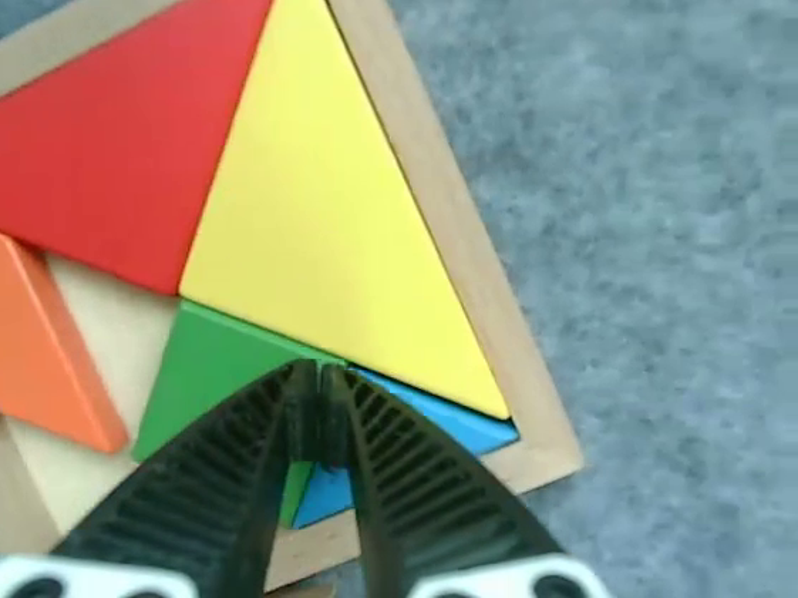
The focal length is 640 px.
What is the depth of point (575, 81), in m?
0.123
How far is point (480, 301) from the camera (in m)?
0.122
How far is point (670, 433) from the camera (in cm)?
12.7
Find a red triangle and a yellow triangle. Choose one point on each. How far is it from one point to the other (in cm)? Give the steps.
Red triangle: pixel (104, 150), depth ≈ 12.5 cm
Yellow triangle: pixel (323, 229), depth ≈ 12.2 cm
Offset in the image plane ≈ 4.5 cm
Depth offset = 12.5 − 12.2 = 0.3 cm
Distance = √(offset in the image plane² + depth offset²) = √(4.5² + 0.3²) = 4.5 cm
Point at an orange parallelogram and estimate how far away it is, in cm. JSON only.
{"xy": [4, 328], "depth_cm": 13.1}
